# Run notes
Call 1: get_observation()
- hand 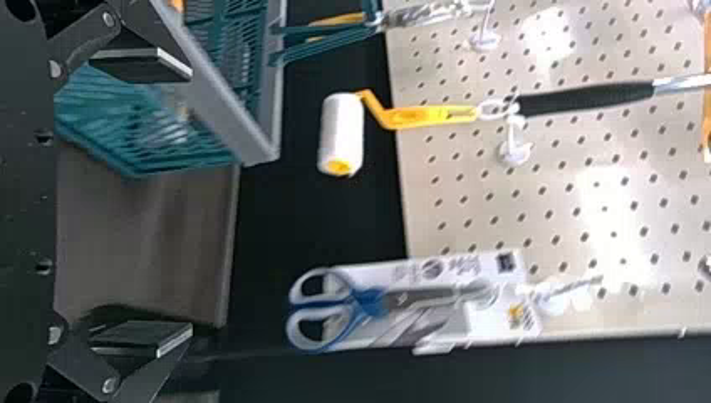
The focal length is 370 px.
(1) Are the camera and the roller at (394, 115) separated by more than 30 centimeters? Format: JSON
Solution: {"result": true}
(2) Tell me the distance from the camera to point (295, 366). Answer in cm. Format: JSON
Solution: {"result_cm": 46.6}
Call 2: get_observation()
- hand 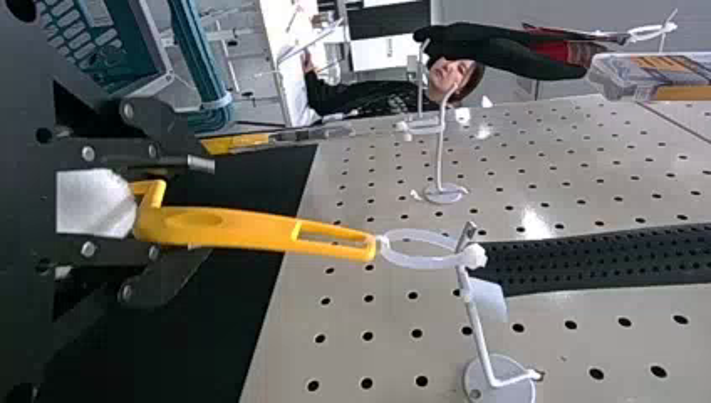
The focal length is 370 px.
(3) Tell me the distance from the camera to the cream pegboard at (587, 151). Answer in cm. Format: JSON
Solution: {"result_cm": 36.2}
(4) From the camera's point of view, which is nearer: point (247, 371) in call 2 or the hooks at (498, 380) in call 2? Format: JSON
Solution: {"result": "hooks at (498, 380) in call 2"}
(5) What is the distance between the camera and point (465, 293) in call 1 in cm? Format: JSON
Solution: {"result_cm": 31.6}
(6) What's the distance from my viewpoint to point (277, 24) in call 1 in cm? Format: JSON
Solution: {"result_cm": 41.7}
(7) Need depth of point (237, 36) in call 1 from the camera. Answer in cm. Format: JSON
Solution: {"result_cm": 42.1}
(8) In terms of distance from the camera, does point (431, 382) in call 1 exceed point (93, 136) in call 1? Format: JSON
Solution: {"result": true}
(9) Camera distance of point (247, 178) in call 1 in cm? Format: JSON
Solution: {"result_cm": 58.6}
